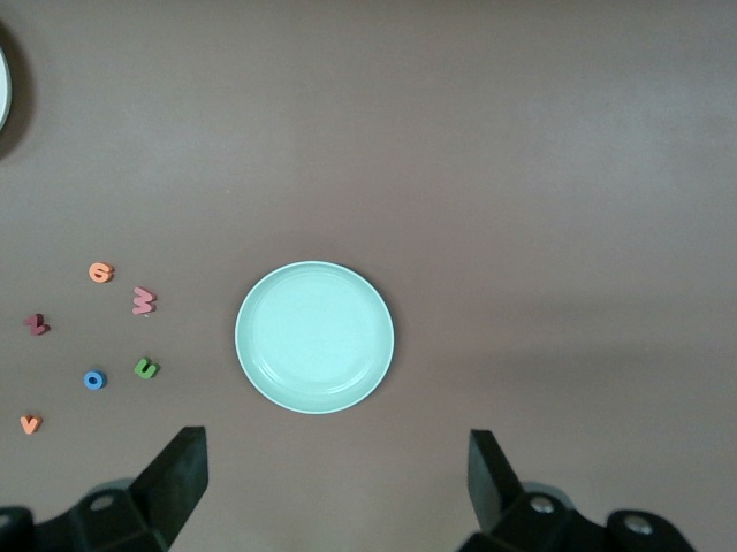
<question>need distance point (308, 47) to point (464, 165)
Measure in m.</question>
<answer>0.232 metres</answer>
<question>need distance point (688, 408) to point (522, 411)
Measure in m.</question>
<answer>0.221 metres</answer>
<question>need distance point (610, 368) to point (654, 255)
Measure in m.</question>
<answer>0.155 metres</answer>
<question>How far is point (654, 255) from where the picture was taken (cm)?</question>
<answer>55.7 centimetres</answer>
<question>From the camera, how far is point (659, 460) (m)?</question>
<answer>0.601 metres</answer>
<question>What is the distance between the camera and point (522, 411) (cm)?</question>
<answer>59.3 centimetres</answer>
